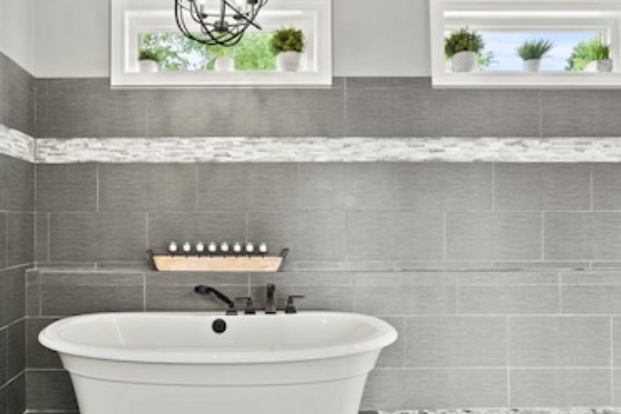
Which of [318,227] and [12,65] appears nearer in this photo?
[12,65]

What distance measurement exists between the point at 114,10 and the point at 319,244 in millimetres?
1928

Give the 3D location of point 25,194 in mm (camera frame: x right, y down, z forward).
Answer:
(-1683, -76, 3320)

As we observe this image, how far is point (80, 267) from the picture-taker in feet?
11.4

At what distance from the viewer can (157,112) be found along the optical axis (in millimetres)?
3579

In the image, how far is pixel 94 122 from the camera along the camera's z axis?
3.53 metres

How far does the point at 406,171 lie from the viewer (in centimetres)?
377

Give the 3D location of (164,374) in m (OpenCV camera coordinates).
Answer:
(-0.60, 0.69, 2.37)

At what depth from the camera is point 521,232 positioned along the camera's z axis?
3.86 metres

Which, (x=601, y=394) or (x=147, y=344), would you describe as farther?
(x=601, y=394)

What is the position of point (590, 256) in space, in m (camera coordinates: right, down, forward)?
(1.69, 0.31, 3.93)

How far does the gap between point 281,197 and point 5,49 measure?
1782 mm

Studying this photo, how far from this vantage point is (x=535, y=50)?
398 cm

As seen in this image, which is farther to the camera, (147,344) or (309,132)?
(309,132)

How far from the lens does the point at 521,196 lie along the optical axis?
3.87m

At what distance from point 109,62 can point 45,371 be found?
1907 mm

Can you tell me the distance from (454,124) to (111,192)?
2.16 m

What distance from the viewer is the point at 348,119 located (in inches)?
148

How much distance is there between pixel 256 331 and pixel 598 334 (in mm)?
2037

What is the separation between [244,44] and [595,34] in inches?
89.6

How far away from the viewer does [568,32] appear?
4156mm
